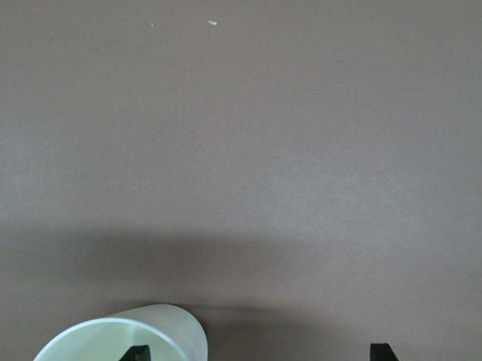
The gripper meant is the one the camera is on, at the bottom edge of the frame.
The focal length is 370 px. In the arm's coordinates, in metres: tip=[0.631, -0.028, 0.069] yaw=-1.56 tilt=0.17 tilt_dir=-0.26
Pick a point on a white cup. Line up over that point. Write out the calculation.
White cup: pixel (83, 353)
Spot straight below the gripper: (261, 313)
Offset right in the image ≈ -0.086 m
Offset up in the image ≈ -0.006 m
Image right, in the arm's axes = (cos(yaw), sin(yaw)) = (cos(-1.56), sin(-1.56)) = (0.011, -1.000)
Image up, in the arm's axes = (-sin(yaw), cos(yaw)) = (1.000, 0.011)
Move = offset right × image right + offset up × image up = -0.086 × (0.011, -1.000) + (-0.006) × (1.000, 0.011) = (-0.007, 0.086) m
Goal = tip + move = (0.631, -0.028) + (-0.007, 0.086) = (0.624, 0.058) m
Length of the move = √((-0.007)² + 0.086²) = 0.086 m
Lined up already (within 0.02 m)? 0.086 ≥ 0.02, so no
